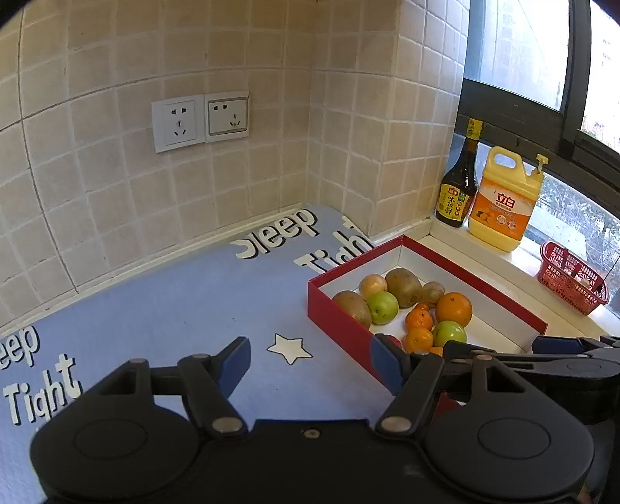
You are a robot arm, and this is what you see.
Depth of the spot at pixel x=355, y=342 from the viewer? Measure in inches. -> 13.7
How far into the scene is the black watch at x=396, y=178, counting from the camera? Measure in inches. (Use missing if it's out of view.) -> missing
